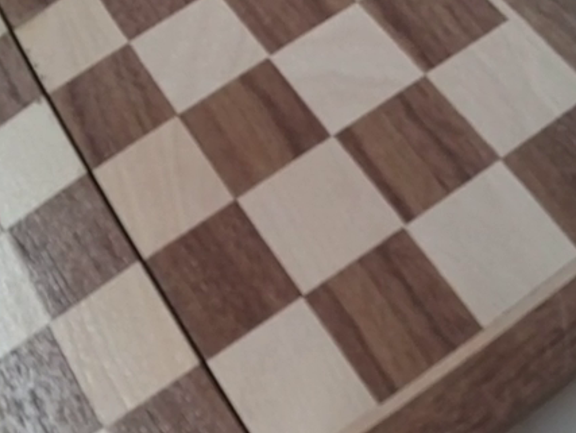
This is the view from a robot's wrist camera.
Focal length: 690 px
Input: The surface at (82,29) and the surface at (76,366): which one is nearer to the camera?
Output: the surface at (76,366)
Input: How far back from the lens is the surface at (204,343), in inches?
Output: 6.3 inches
Input: Tell me the distance from the viewpoint to the surface at (126,14). Answer in inches.
Output: 7.8 inches
Input: Please report the distance between the lens and the surface at (544,180). Answer in inches.
Output: 6.4 inches
Input: Estimate the camera's range to the surface at (283,304). Answer in inches.
Output: 6.4 inches
